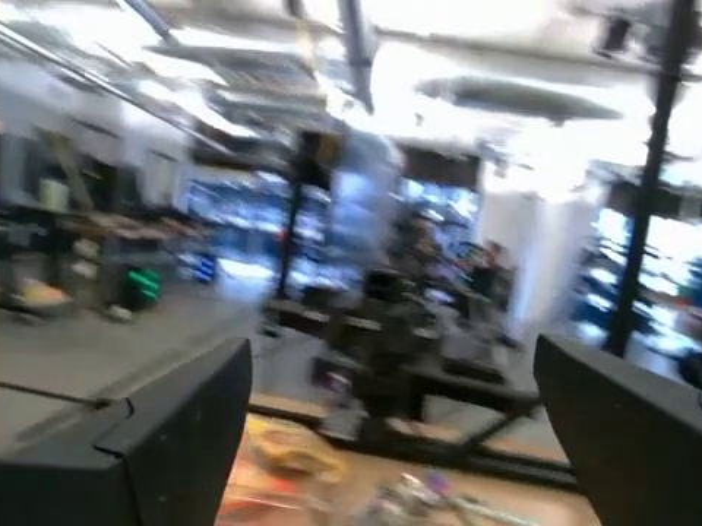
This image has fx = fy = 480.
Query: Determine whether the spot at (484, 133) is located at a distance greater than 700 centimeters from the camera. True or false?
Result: False
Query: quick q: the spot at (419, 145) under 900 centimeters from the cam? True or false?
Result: True
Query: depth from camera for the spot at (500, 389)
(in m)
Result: 1.012 meters
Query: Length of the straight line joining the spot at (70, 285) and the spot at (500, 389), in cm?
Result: 428.1 centimeters
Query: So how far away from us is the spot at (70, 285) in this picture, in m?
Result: 4.212 meters
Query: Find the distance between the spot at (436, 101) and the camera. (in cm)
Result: 406.5 centimeters
